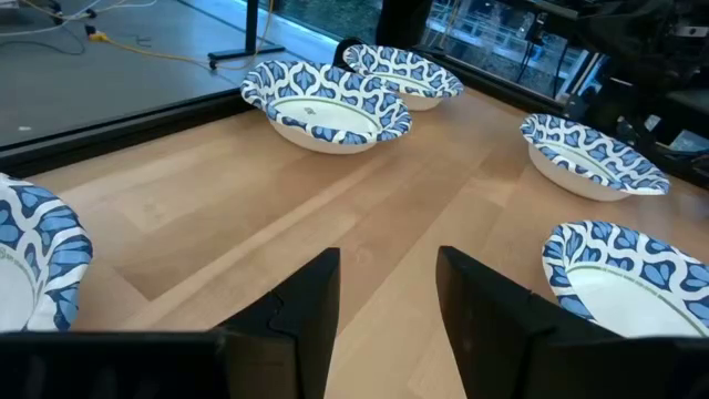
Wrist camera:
- Which is further off, the spot at pixel x=227, y=74 or the spot at pixel x=400, y=225?
- the spot at pixel x=227, y=74
- depth of the spot at pixel x=314, y=133
- approx. 32.7 cm
- what depth is the spot at pixel x=96, y=82 at
- approx. 194.0 cm
- Please report the distance between the lens and the spot at pixel x=437, y=229.
- approx. 31.2 cm
- What's the camera's distance to the spot at pixel x=617, y=33?
- approx. 45.7 cm
